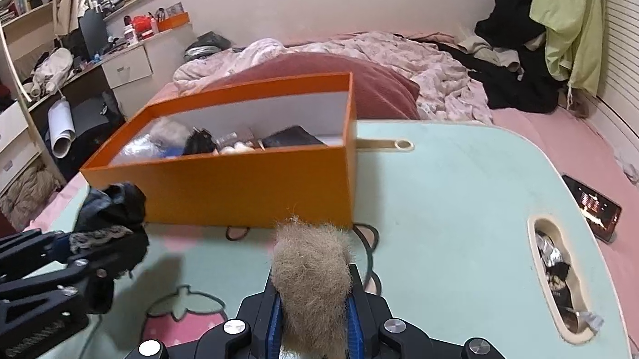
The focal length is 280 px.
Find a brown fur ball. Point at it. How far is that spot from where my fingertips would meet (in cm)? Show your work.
Where the fingertips would meet: at (310, 274), depth ~ 12.9 cm
Brown fur ball: at (311, 257), depth ~ 10.3 cm
Ahead = object depth - fingertip depth = 10.3 - 12.9 = -2.6 cm
Right of the fingertips ~ 0.0 cm
Down from the fingertips ~ -1.4 cm
Total distance = sqrt(ahead**2 + right**2 + down**2) = sqrt((-2.6)**2 + 0.0**2 + (-1.4)**2) = 3.0 cm
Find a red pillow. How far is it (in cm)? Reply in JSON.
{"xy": [384, 95], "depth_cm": 33.5}
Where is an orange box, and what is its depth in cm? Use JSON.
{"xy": [257, 187], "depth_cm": 18.0}
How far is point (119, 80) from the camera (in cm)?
125.7
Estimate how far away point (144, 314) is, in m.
0.166
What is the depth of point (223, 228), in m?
0.218
